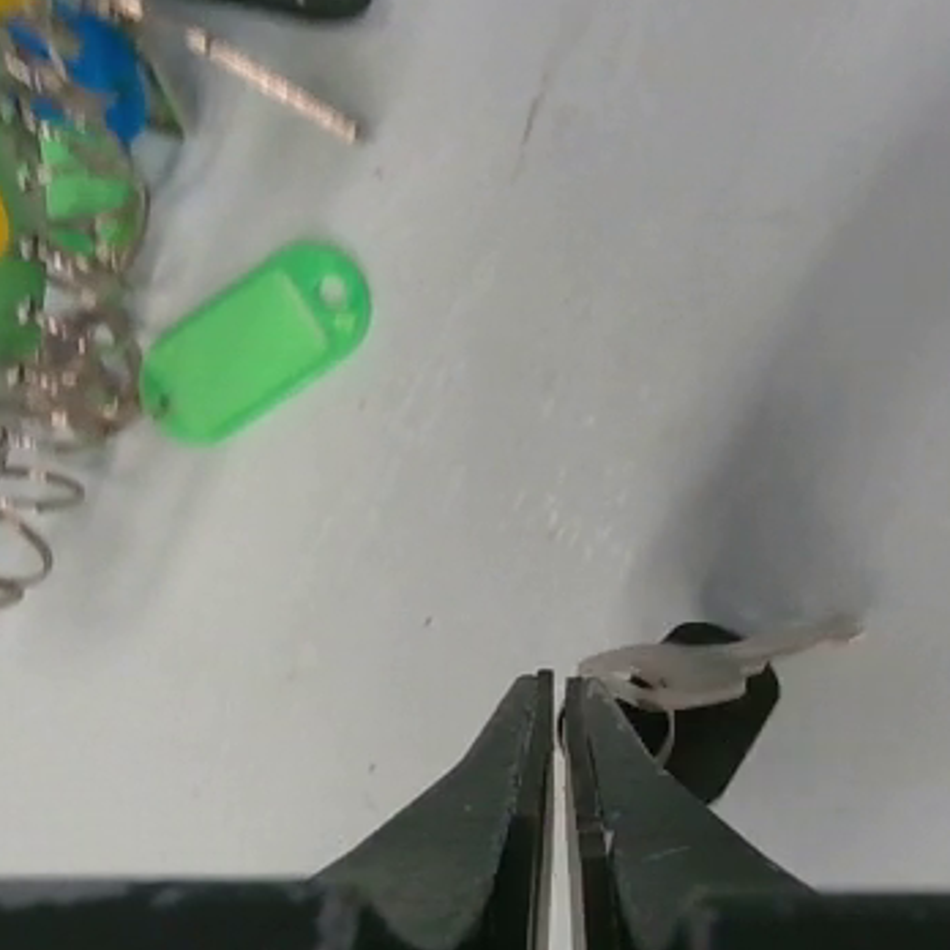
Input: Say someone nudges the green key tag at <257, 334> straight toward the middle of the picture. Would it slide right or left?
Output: Right
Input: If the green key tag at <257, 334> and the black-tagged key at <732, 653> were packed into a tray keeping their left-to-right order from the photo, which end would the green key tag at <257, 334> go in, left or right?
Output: Left
